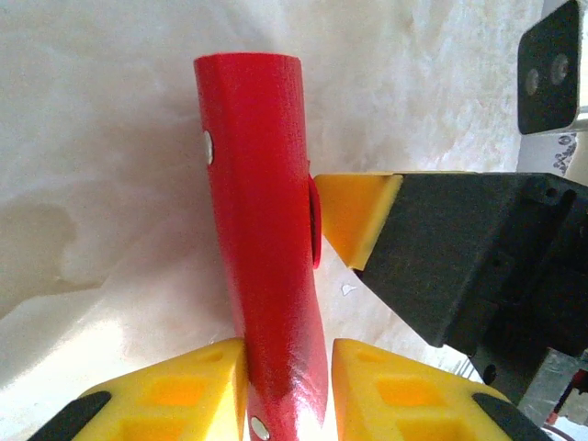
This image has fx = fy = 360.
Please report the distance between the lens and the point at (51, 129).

8.4 cm.

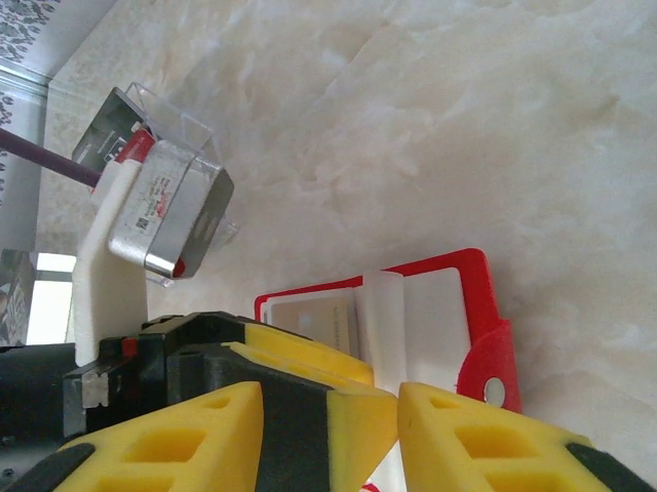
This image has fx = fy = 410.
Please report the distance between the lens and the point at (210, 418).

7.2 cm.

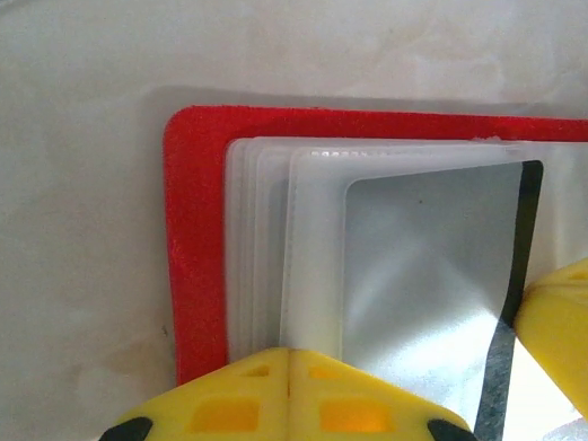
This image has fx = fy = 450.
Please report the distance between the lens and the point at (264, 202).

8.5 cm.

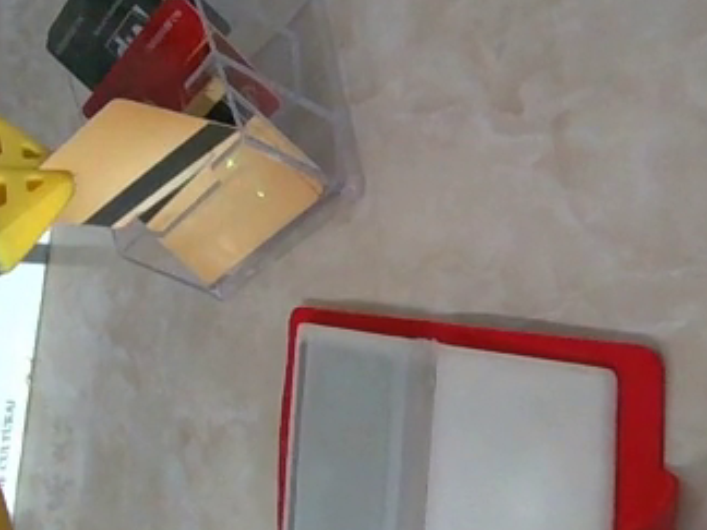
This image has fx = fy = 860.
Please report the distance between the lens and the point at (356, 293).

30.8 cm.

